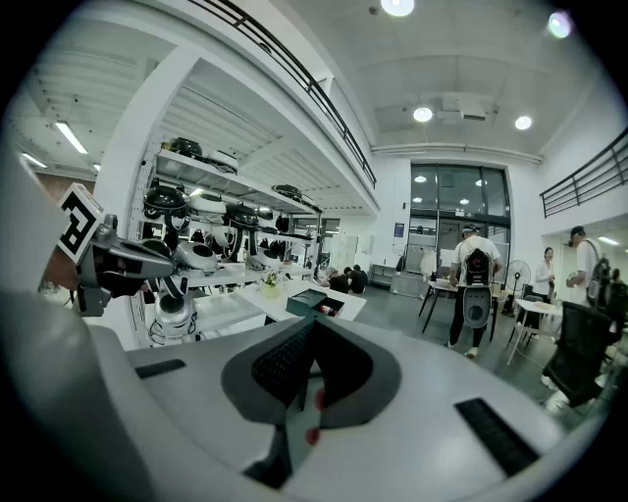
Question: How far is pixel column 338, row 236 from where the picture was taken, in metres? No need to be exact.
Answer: 5.2 meters

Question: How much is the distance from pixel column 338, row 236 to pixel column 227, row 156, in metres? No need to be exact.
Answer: 4.5 meters

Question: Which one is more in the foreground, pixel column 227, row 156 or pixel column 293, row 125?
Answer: Pixel column 227, row 156

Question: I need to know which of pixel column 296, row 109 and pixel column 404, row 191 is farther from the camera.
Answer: Pixel column 404, row 191

